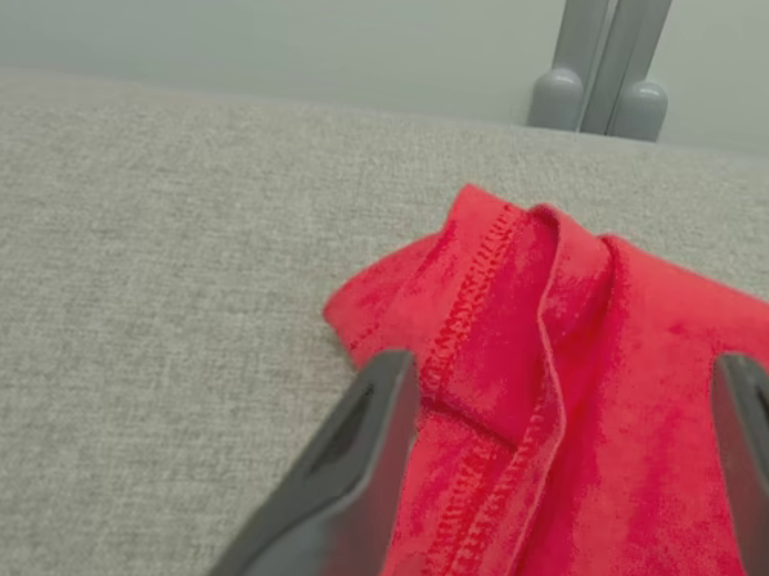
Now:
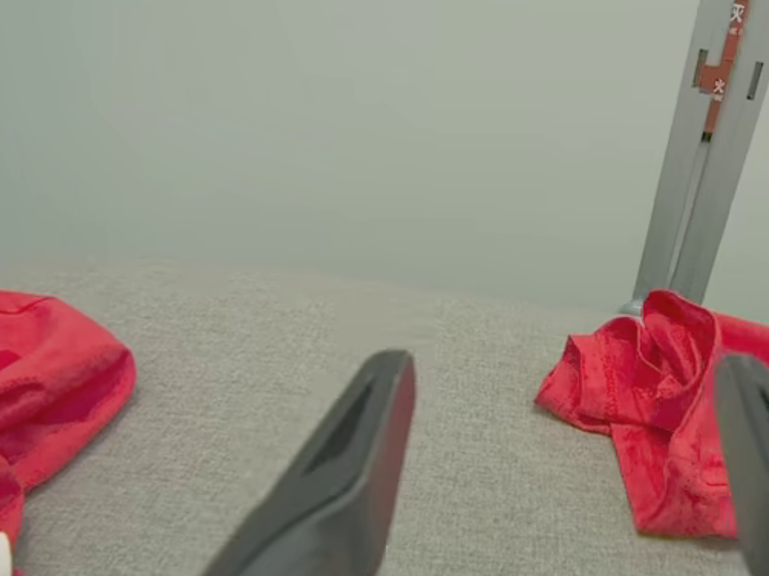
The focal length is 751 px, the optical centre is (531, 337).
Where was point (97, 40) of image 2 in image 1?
out of view
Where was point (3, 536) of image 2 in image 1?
out of view
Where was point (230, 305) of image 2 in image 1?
out of view
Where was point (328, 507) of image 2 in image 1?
on the gripper
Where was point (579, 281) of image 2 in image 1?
[478, 40]
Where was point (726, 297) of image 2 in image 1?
[683, 65]
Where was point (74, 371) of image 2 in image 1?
out of view
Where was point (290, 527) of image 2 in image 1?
on the gripper
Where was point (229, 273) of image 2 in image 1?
out of view
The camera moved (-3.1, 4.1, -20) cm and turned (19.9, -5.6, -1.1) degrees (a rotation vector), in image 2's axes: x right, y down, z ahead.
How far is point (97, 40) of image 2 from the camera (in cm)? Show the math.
In image 1: out of view, so can't triangulate
Depth by eye: about 67.3 cm
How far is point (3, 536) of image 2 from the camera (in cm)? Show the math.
In image 1: out of view, so can't triangulate
Depth by eye: about 22.8 cm
